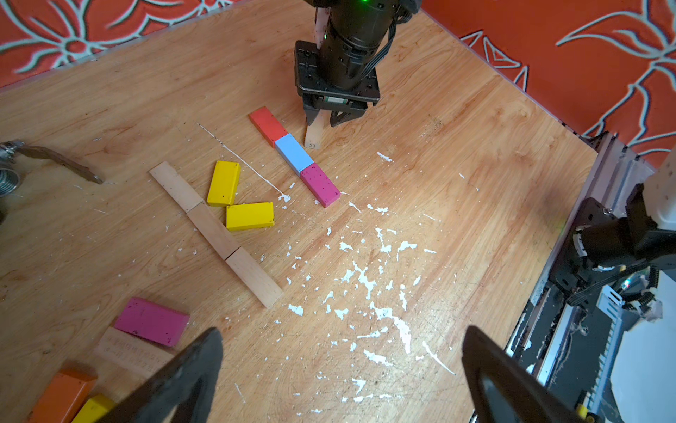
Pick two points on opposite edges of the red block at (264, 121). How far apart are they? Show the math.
Actual size ≈ 5.9 cm
Opposite edges: (255, 110), (279, 138)
Size in pixels = √((279 − 255)² + (138 − 110)²) = 37 px
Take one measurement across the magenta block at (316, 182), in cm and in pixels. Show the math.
Actual size ≈ 6.2 cm
Opposite edges: (305, 168), (333, 201)
Size in pixels = √((333 − 305)² + (201 − 168)²) = 43 px
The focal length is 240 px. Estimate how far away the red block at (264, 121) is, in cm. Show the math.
Depth = focal length × actual size / size in pixels = 240 × 5.9 / 37 = 38.3 cm
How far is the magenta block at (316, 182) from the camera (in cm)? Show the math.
Depth = focal length × actual size / size in pixels = 240 × 6.2 / 43 = 34.6 cm
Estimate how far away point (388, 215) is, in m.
0.358
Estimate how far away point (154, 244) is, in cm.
28.9
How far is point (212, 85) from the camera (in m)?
0.389
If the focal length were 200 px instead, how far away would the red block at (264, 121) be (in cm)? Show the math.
Depth = focal length × actual size / size in pixels = 200 × 5.9 / 37 = 31.9 cm
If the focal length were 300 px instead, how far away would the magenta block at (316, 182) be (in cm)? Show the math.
Depth = focal length × actual size / size in pixels = 300 × 6.2 / 43 = 43.3 cm
